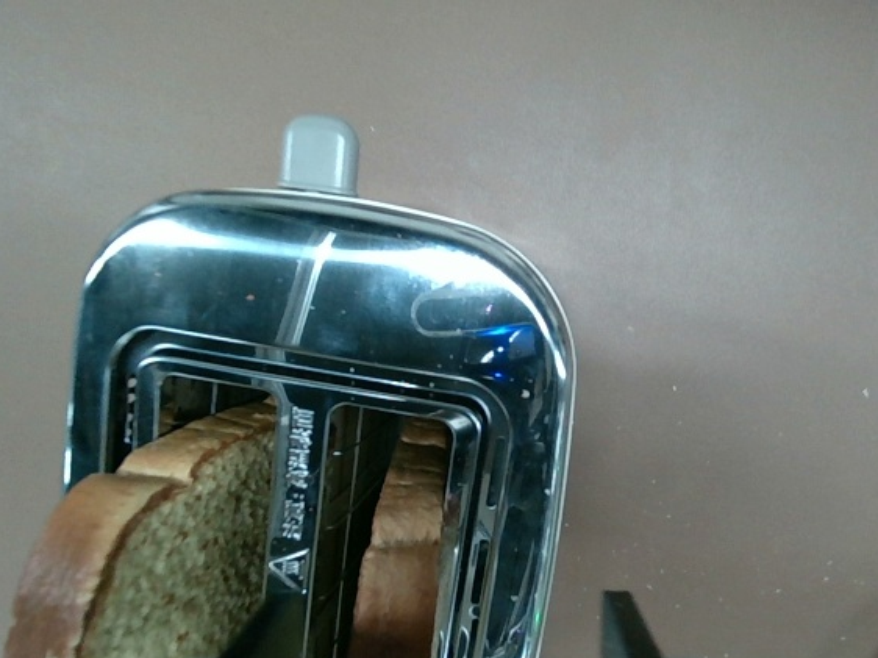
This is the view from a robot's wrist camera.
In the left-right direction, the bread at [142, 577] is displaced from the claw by 8.0 cm left.
